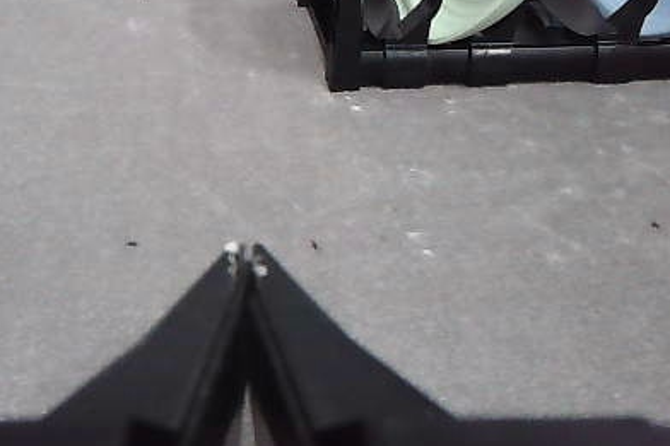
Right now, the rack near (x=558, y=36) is 36.7 cm from the gripper tips.
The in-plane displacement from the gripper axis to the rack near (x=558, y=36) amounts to 17.9 cm to the right and 4.3 cm down.
